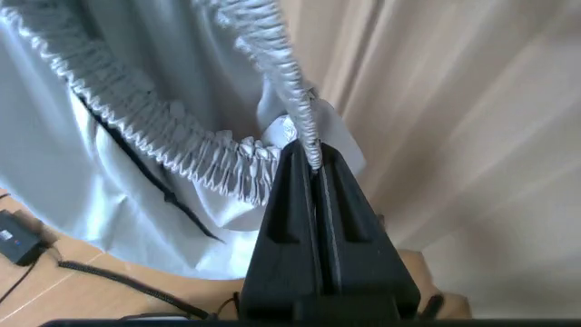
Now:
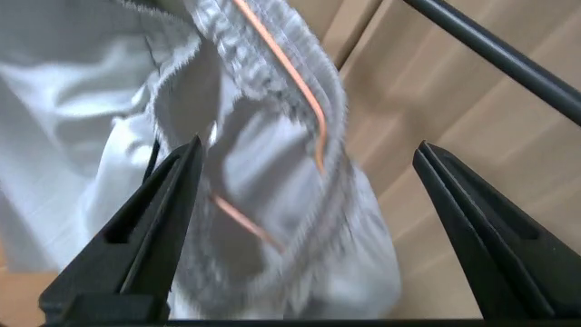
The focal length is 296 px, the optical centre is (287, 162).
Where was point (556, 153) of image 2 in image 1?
out of view
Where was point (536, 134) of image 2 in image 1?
out of view
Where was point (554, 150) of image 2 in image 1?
out of view
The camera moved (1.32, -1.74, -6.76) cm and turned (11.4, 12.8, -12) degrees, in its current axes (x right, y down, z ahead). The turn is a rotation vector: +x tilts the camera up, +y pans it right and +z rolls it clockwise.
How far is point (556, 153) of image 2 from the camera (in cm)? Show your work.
Match in image 1: out of view, so can't triangulate
Depth ≈ 49.4 cm
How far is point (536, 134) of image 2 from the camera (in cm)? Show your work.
Match in image 1: out of view, so can't triangulate
Depth ≈ 50.7 cm
